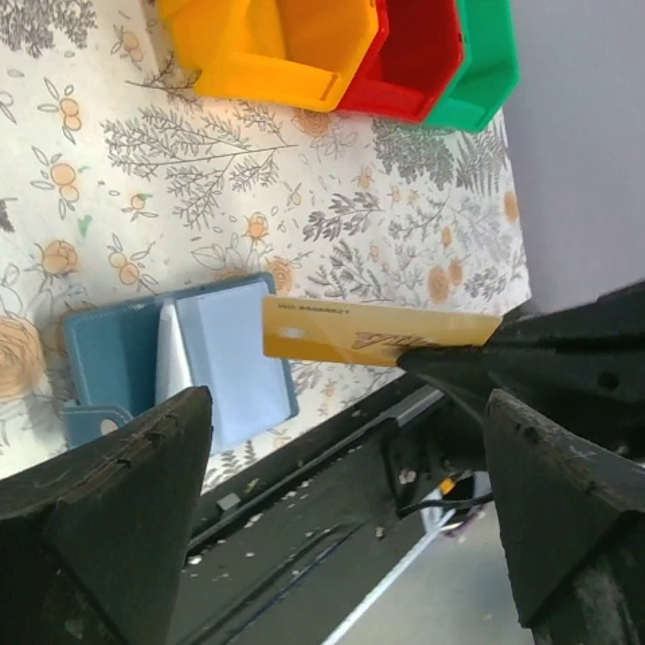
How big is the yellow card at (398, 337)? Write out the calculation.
Real size ≈ 8.5 cm
Edge pixels: (264, 325), (482, 345)
Size in the image = √((482 - 264)² + (345 - 325)²) = 219 px
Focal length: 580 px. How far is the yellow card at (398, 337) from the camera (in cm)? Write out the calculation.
Depth = focal length · real size / size in the image = 580 · 8.5 / 219 = 22.5 cm
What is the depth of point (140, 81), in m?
0.33
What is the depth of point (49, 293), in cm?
28.9
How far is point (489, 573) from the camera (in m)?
0.63
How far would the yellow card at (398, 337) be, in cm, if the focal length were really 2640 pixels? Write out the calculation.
Depth = focal length · real size / size in the image = 2640 · 8.5 / 219 = 102.5 cm
